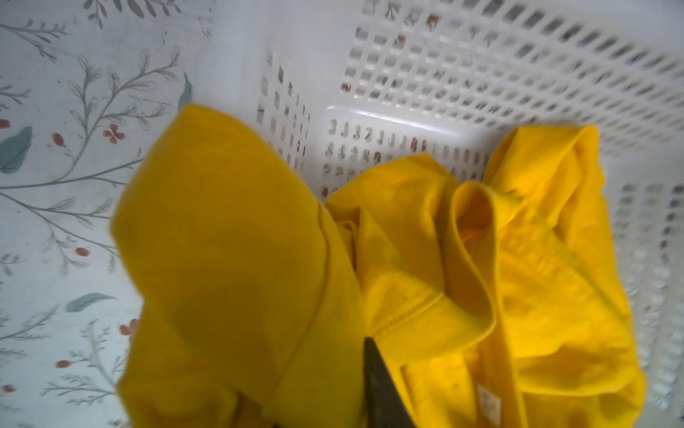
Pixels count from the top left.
Prompt: closer one? the point at [542, 118] / the point at [490, 74]
A) the point at [490, 74] B) the point at [542, 118]
Response: A

Prompt: camera to the point at [472, 133] distance pls
A) 19.0cm B) 34.6cm C) 63.0cm D) 10.4cm
Response: A

Prompt: How far is the point at [476, 105] from where the picture was taken?
A) 1.7cm B) 16.1cm C) 7.5cm D) 3.5cm
Response: B

